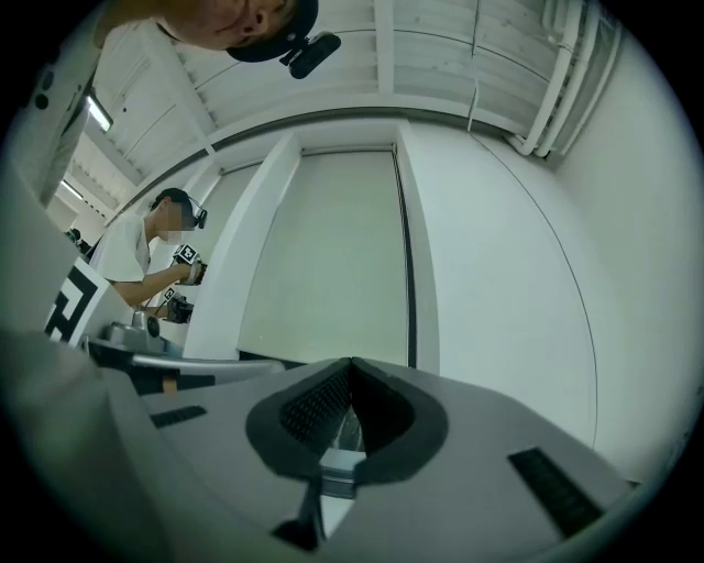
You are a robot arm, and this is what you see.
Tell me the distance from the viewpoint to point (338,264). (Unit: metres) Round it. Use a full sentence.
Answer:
Relative to the camera, point (338,264) sits at a depth of 0.71 meters.
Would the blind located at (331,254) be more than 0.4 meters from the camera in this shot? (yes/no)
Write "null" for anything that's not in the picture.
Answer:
Yes
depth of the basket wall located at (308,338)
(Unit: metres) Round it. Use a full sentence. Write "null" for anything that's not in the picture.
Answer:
null
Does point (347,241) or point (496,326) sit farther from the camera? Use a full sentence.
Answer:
Given point (347,241) and point (496,326), the farther one from the lens is point (347,241).
